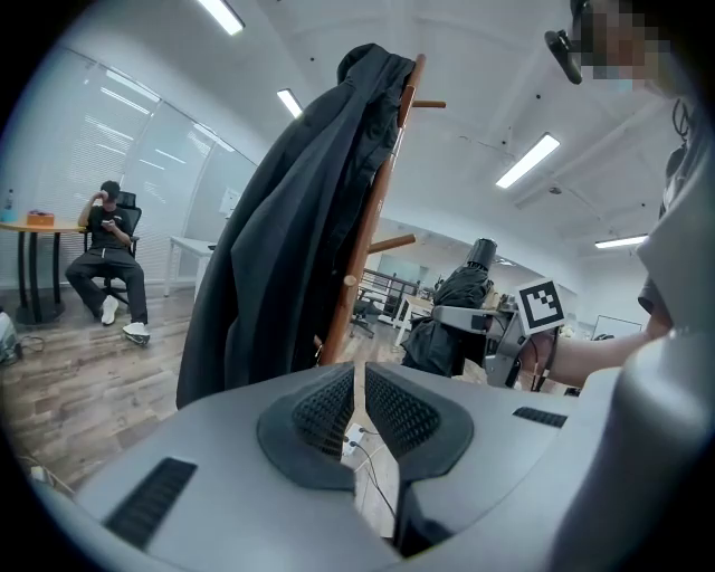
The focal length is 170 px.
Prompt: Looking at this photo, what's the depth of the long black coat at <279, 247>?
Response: 190 millimeters, roughly.

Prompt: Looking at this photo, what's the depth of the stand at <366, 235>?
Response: 302 millimeters, roughly.

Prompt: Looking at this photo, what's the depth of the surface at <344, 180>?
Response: 268 millimeters, roughly.

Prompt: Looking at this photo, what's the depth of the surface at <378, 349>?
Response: 2260 millimeters, roughly.

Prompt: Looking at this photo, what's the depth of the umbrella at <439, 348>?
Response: 236 millimeters, roughly.

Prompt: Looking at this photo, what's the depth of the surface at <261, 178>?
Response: 185 millimeters, roughly.

